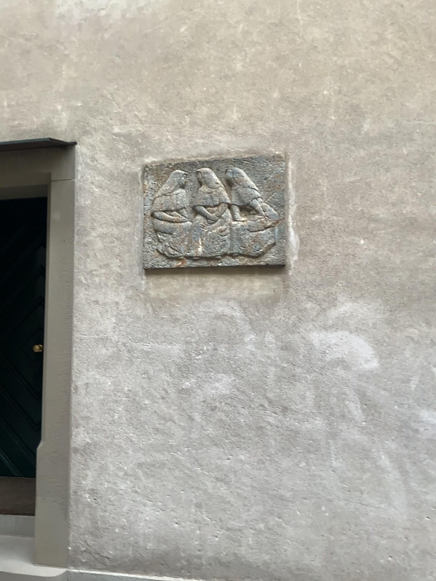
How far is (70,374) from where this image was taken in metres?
2.66

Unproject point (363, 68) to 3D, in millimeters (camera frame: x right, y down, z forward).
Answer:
(759, -1122, 2502)

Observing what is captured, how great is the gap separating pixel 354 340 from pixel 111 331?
1288 mm

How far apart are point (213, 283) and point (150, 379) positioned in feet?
2.02

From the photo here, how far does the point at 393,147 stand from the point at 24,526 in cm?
309

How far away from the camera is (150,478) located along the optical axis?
254 cm

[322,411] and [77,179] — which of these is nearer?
[322,411]

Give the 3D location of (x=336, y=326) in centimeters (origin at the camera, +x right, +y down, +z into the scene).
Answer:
(60, 21, 241)

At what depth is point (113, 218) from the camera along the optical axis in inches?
106

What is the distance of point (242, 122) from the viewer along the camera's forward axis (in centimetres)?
261

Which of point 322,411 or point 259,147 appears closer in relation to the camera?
point 322,411

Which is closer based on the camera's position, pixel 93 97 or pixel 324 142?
pixel 324 142

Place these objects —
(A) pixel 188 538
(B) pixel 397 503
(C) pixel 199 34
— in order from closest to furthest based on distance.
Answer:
(B) pixel 397 503 → (A) pixel 188 538 → (C) pixel 199 34

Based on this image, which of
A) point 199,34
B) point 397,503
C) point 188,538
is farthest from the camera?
point 199,34

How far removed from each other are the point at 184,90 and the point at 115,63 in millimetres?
460

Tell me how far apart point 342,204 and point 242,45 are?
1.05 m

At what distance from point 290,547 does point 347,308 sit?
1202mm

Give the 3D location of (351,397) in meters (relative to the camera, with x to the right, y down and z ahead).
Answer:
(0.66, 0.55, 2.37)

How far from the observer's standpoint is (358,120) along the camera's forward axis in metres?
2.48

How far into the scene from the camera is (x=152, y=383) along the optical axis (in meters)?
2.58

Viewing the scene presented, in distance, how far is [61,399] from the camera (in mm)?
2654

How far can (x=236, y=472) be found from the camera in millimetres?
2451

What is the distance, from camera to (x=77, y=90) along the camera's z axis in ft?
9.30
